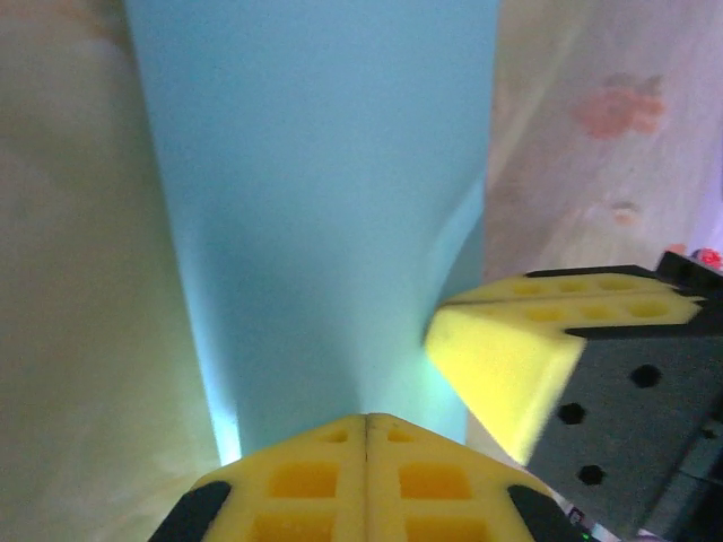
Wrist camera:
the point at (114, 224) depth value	0.06 meters.
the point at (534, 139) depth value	0.15 meters.
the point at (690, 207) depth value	0.46 meters.
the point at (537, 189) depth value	0.16 meters.
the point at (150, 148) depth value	0.06 meters.
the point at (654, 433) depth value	0.10 meters.
